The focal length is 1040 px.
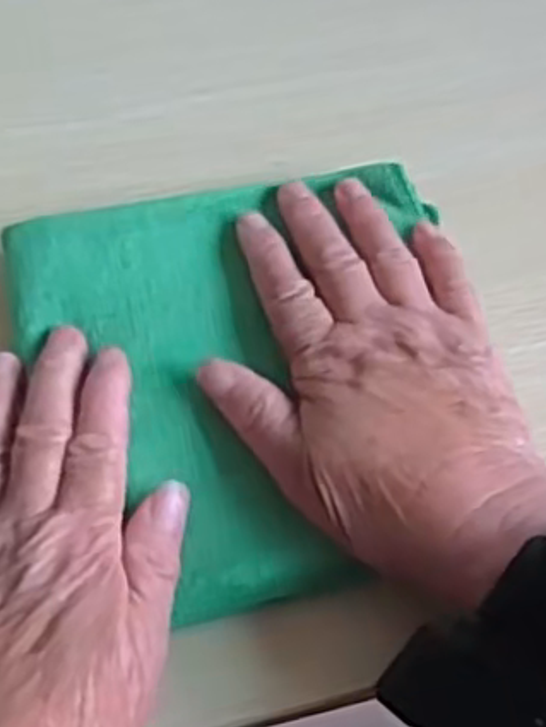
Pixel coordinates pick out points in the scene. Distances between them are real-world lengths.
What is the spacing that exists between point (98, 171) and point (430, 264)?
152mm

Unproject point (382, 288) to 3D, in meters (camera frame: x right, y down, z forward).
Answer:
(0.041, -0.028, 0.383)

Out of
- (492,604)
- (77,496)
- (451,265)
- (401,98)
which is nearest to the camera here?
(492,604)

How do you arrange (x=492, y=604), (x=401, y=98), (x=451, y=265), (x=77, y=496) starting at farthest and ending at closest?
(x=401, y=98)
(x=451, y=265)
(x=77, y=496)
(x=492, y=604)

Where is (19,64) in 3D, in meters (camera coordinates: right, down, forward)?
(-0.114, -0.136, 0.487)

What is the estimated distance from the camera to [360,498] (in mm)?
332

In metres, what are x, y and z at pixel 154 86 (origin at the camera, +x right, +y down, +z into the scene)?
(-0.053, -0.125, 0.478)

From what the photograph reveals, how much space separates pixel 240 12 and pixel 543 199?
0.17m

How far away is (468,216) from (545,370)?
0.08 m

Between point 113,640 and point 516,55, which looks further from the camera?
point 516,55

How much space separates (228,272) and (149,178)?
7.1 centimetres

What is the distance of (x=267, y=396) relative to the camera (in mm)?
362

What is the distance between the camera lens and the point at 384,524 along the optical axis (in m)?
0.33

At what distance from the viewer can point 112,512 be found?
13.76 inches

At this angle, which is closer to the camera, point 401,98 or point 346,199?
point 346,199

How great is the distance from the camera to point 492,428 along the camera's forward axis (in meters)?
0.35

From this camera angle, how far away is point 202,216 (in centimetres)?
41.5

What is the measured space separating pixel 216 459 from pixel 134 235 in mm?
99

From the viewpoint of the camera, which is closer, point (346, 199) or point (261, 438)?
point (261, 438)

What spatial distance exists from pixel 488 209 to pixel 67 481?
21.5 cm

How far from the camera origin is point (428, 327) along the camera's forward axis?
0.37 meters

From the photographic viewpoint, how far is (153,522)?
0.35 meters

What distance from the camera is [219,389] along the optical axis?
0.37 meters
